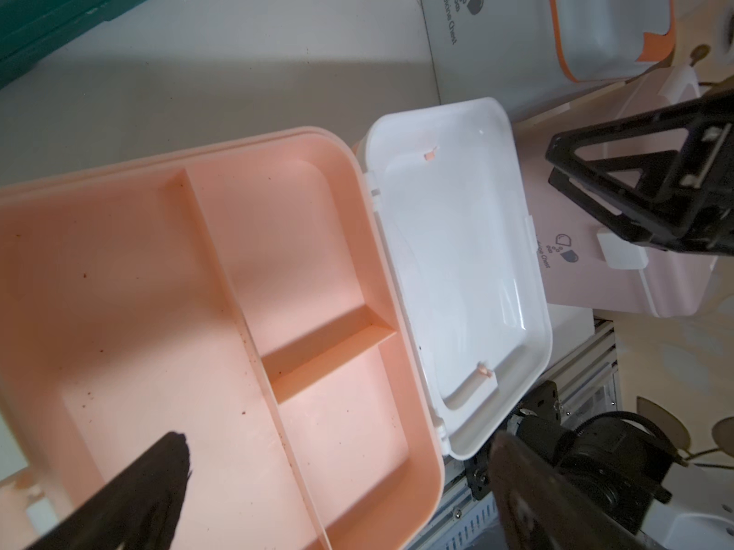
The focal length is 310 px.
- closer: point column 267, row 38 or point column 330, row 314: point column 330, row 314
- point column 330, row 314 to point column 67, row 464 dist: 4.8 in
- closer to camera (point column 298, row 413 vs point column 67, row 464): point column 67, row 464
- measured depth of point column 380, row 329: 7.1 in
